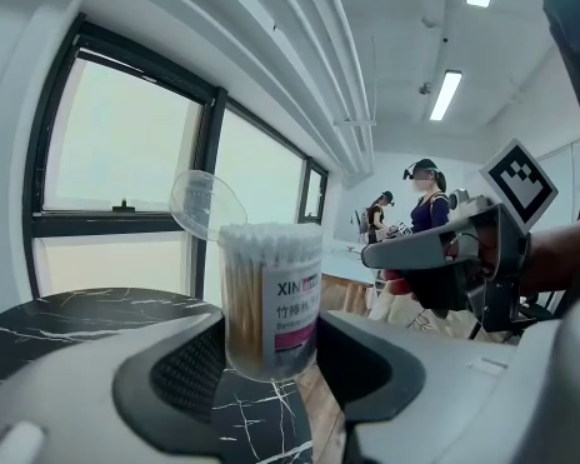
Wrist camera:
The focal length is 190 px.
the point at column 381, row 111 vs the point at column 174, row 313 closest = point at column 174, row 313
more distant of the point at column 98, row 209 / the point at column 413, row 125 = point at column 413, row 125
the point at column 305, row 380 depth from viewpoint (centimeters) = 114.3
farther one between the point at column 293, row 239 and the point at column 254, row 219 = point at column 254, row 219
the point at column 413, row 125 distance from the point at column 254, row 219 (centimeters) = 392.8
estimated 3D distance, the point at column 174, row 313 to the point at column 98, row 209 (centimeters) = 66.1
